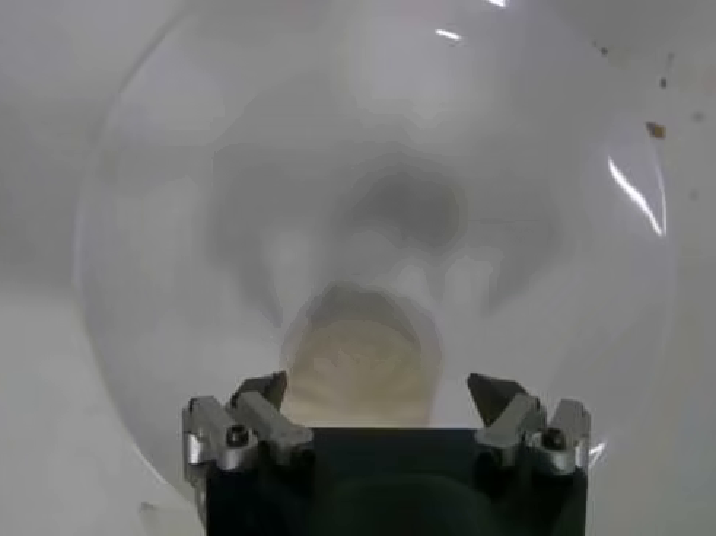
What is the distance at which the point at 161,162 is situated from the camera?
0.797 ft

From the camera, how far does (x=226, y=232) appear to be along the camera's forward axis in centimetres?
25.7

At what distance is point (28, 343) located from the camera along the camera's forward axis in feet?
0.804

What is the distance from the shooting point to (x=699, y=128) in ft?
0.997

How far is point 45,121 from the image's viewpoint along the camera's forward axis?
246 millimetres

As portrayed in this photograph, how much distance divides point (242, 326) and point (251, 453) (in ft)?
0.406

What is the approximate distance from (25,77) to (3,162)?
0.146 ft

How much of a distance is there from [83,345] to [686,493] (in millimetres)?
375

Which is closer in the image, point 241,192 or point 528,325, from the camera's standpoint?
point 241,192

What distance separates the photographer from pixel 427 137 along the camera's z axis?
0.273m

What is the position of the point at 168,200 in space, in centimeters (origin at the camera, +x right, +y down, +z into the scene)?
(-9.7, -3.5, 24.7)

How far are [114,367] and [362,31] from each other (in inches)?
8.61

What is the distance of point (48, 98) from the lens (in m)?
0.246

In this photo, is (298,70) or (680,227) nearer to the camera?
(298,70)

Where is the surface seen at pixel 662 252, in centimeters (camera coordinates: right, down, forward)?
(18.7, -0.9, 29.5)

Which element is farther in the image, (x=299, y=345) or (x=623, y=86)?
(x=623, y=86)

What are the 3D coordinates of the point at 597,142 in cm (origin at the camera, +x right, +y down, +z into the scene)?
(13.9, -7.3, 28.1)

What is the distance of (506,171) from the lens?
280mm

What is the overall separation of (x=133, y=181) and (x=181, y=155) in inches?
1.06

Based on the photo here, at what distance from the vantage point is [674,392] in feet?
1.004

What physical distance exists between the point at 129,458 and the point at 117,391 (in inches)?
1.49
